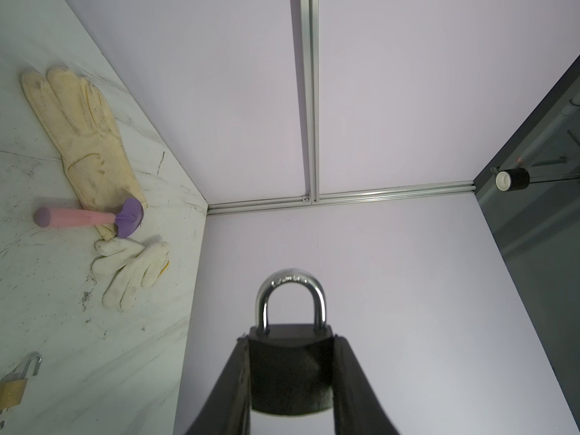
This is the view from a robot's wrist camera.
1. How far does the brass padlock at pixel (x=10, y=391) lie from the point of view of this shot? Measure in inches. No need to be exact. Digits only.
11
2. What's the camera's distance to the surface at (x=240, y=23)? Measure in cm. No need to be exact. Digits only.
44
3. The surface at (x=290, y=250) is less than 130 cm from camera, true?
Yes
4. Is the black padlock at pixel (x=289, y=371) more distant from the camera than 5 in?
No
